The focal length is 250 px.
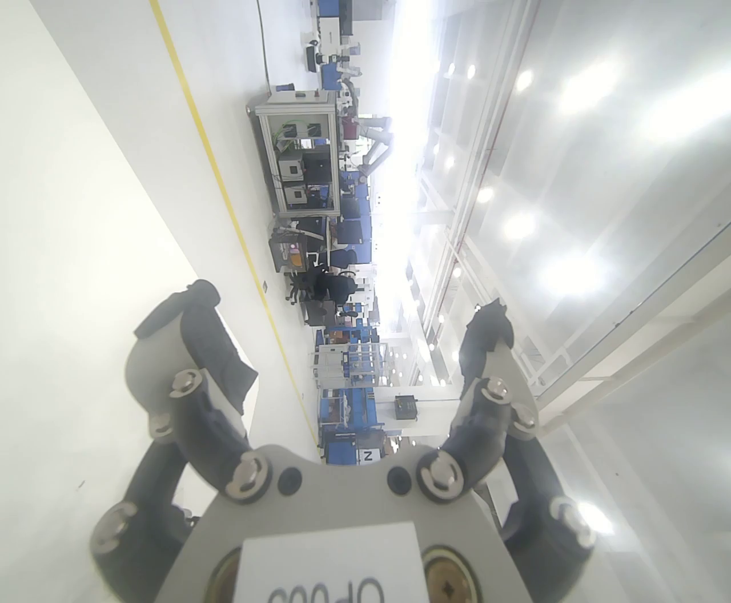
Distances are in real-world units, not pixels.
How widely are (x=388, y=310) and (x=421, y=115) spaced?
5262 millimetres

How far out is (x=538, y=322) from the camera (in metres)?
5.520

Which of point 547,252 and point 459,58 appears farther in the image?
point 459,58

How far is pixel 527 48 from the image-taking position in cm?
493.7

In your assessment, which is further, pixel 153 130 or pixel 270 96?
pixel 270 96

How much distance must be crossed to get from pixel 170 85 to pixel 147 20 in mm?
272

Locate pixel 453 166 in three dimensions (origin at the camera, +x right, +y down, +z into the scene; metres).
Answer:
(2.764, -3.620, 6.929)

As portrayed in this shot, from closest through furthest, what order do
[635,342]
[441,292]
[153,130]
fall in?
[153,130], [635,342], [441,292]

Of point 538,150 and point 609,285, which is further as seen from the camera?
point 538,150

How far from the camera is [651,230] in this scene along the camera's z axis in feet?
11.359

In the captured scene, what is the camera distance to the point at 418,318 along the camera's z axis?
8.310 metres

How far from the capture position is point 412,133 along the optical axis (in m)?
6.551

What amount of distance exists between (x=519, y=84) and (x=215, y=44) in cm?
597.4

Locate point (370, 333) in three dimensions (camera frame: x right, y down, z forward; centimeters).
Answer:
(55.8, 98.3, 730.1)

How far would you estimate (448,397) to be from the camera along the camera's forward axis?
7586 mm

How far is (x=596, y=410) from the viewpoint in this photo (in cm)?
476.5

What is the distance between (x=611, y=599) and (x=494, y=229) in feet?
24.005

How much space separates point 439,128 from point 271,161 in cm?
570.2

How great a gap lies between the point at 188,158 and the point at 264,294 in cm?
152.8

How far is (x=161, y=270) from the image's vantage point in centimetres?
46.7

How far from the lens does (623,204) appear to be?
12.220 feet

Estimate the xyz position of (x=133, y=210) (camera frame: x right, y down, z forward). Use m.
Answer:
(-0.347, -0.141, 0.407)

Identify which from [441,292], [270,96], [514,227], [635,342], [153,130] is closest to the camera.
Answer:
[153,130]
